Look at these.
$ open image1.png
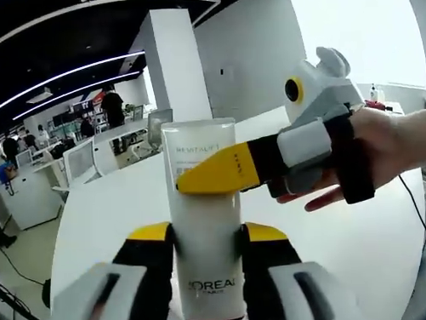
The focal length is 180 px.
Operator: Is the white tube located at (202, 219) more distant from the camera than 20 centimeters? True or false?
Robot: False.
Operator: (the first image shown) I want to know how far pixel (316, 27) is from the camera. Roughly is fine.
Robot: Around 159 centimeters.
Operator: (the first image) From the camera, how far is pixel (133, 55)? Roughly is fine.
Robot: Around 417 centimeters.
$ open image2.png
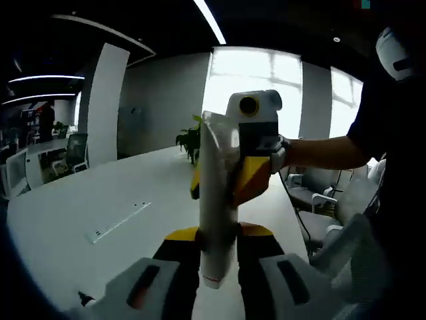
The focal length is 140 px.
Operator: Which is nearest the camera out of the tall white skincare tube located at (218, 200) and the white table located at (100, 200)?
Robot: The tall white skincare tube.
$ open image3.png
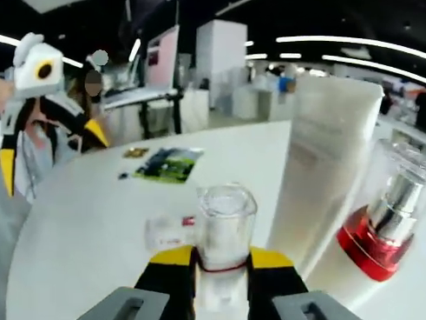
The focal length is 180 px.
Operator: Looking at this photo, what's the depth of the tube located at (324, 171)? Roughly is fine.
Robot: Around 8 centimeters.
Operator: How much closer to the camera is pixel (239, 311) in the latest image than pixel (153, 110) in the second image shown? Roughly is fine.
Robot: 257 centimeters.
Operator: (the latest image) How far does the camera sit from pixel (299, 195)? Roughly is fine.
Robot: Around 10 centimeters.
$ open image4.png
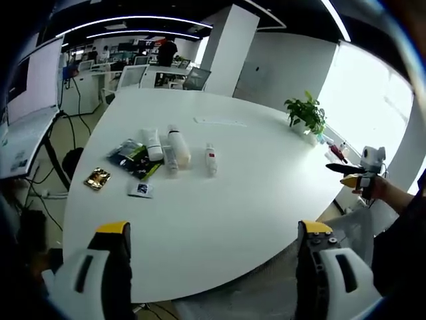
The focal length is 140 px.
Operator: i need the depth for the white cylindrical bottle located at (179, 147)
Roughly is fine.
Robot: Around 38 centimeters.
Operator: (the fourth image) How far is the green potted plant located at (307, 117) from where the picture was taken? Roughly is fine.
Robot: Around 88 centimeters.
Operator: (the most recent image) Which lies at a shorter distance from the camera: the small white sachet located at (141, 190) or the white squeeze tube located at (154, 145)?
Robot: The small white sachet.
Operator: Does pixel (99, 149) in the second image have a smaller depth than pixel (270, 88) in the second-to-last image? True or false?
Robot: True.
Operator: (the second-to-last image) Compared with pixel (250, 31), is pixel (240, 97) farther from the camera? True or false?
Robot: False.
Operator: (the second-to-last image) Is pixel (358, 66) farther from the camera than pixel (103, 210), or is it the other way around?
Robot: Pixel (358, 66).
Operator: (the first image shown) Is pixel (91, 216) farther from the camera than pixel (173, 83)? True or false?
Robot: False.
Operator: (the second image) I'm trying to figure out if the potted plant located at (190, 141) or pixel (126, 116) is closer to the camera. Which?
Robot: The potted plant located at (190, 141).
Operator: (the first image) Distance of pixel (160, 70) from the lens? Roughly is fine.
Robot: Around 248 centimeters.
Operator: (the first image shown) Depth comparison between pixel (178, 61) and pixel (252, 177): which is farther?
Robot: Pixel (178, 61).
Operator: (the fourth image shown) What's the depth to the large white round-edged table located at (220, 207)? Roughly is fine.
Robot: Around 31 centimeters.
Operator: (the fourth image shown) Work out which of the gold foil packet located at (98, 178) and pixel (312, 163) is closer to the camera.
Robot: The gold foil packet located at (98, 178).
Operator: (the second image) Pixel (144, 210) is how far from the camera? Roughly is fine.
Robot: Around 44 centimeters.
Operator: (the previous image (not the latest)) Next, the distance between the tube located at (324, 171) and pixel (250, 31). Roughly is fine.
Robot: Around 590 centimeters.
